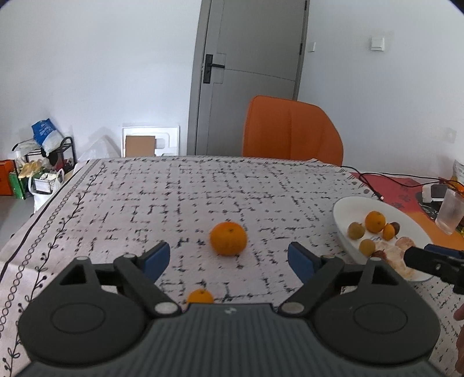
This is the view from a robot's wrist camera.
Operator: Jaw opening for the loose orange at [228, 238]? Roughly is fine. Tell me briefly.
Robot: The loose orange at [228, 238]: about 2 in.
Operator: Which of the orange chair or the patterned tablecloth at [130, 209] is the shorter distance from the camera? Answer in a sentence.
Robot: The patterned tablecloth is closer.
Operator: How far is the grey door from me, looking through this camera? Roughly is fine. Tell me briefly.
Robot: Maybe 59 in.
